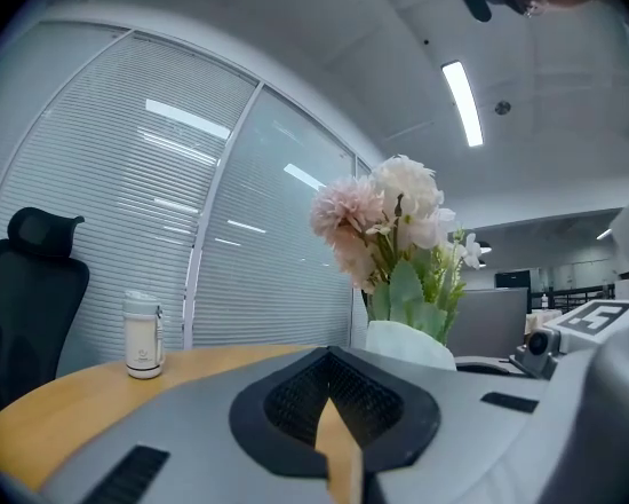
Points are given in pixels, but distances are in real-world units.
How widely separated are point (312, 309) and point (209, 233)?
715mm

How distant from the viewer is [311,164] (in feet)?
3.92

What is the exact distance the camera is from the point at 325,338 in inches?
41.78

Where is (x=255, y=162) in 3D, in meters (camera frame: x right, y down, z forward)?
(-0.336, -0.510, 0.896)

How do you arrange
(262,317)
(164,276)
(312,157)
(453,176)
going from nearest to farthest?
1. (164,276)
2. (262,317)
3. (312,157)
4. (453,176)

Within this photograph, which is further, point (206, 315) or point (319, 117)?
point (319, 117)

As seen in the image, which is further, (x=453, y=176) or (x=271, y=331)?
(x=453, y=176)

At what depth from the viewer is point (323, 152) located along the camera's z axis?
130.4 cm

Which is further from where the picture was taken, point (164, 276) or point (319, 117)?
point (319, 117)

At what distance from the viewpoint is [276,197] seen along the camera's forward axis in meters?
0.96

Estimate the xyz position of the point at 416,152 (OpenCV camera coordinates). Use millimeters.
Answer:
(1870, -1859, 2651)

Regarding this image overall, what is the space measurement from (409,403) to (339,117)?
2.15 meters

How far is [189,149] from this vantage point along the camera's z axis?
2.160ft

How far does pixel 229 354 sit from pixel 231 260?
1.372 feet

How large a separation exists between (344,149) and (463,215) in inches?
98.00

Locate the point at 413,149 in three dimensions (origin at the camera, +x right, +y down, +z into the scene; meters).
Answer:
(1.777, -1.892, 2.610)

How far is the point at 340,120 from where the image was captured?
5.149 ft

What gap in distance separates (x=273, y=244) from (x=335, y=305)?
2.000 ft

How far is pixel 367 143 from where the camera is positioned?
1919 mm

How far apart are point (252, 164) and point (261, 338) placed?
0.93m

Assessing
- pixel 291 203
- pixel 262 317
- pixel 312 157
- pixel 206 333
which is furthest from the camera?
pixel 312 157

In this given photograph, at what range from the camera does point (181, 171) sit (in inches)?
24.94

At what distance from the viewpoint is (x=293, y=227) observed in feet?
3.34
